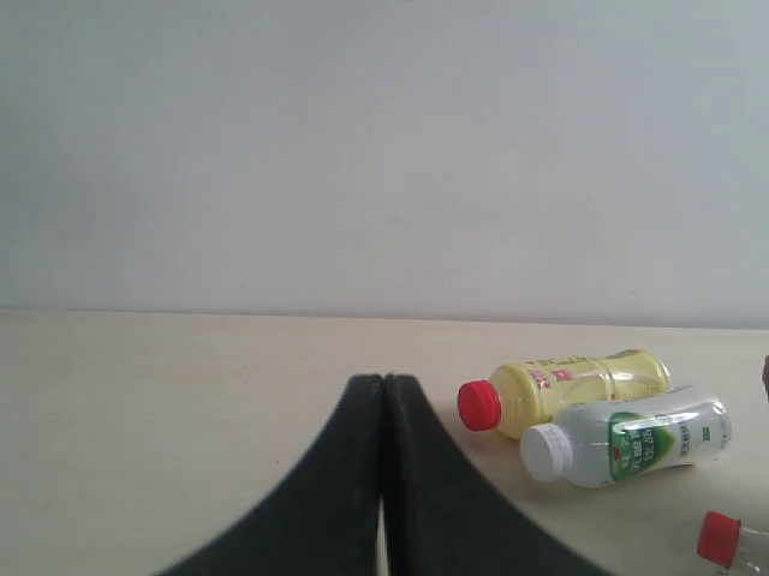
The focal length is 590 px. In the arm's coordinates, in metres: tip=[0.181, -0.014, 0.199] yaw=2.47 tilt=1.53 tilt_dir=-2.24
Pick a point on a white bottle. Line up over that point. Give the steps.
White bottle: pixel (596, 444)
Where the gripper would land: below the image
Error right in the image ≈ 0.173 m
Error up in the image ≈ 0.253 m
Image right, in the arm's axes = (cos(yaw), sin(yaw)) = (cos(2.47), sin(2.47)) = (-0.783, 0.622)
Image up, in the arm's axes = (-sin(yaw), cos(yaw)) = (-0.622, -0.783)
Move = error right * image right + error up * image up = 0.173 * (-0.783, 0.622) + 0.253 * (-0.622, -0.783) = (-0.293, -0.090) m
Goal = tip + move = (0.181, -0.014) + (-0.293, -0.090) = (-0.112, -0.104) m
Distance to move = sqrt((-0.293)^2 + (-0.090)^2) = 0.307 m
Already lined up (within 0.02 m)? 0.307 >= 0.02, so no
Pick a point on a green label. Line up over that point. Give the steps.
Green label: pixel (639, 444)
Where the gripper would land: below the image
Error right in the image ≈ 0.209 m
Error up in the image ≈ 0.261 m
Image right, in the arm's axes = (cos(yaw), sin(yaw)) = (cos(2.47), sin(2.47)) = (-0.783, 0.622)
Image up, in the arm's axes = (-sin(yaw), cos(yaw)) = (-0.622, -0.783)
Move = error right * image right + error up * image up = 0.209 * (-0.783, 0.622) + 0.261 * (-0.622, -0.783) = (-0.326, -0.074) m
Goal = tip + move = (0.181, -0.014) + (-0.326, -0.074) = (-0.145, -0.088) m
Distance to move = sqrt((-0.326)^2 + (-0.074)^2) = 0.334 m
Already lined up (within 0.02 m)? 0.334 >= 0.02, so no
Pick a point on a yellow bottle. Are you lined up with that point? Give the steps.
Yellow bottle: pixel (522, 396)
Where the gripper would land: below the image
Error right in the image ≈ 0.132 m
Error up in the image ≈ 0.309 m
Image right, in the arm's axes = (cos(yaw), sin(yaw)) = (cos(2.47), sin(2.47)) = (-0.783, 0.622)
Image up, in the arm's axes = (-sin(yaw), cos(yaw)) = (-0.622, -0.783)
Move = error right * image right + error up * image up = 0.132 * (-0.783, 0.622) + 0.309 * (-0.622, -0.783) = (-0.296, -0.160) m
Goal = tip + move = (0.181, -0.014) + (-0.296, -0.160) = (-0.115, -0.174) m
Distance to move = sqrt((-0.296)^2 + (-0.160)^2) = 0.336 m
Lined up (within 0.02 m)? 0.336 >= 0.02, so no
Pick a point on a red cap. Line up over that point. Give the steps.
Red cap: pixel (478, 405)
Where the gripper would land: below the image
Error right in the image ≈ 0.097 m
Error up in the image ≈ 0.308 m
Image right, in the arm's axes = (cos(yaw), sin(yaw)) = (cos(2.47), sin(2.47)) = (-0.783, 0.622)
Image up, in the arm's axes = (-sin(yaw), cos(yaw)) = (-0.622, -0.783)
Move = error right * image right + error up * image up = 0.097 * (-0.783, 0.622) + 0.308 * (-0.622, -0.783) = (-0.268, -0.181) m
Goal = tip + move = (0.181, -0.014) + (-0.268, -0.181) = (-0.087, -0.195) m
Distance to move = sqrt((-0.268)^2 + (-0.181)^2) = 0.323 m
Already lined up (within 0.02 m)? 0.323 >= 0.02, so no
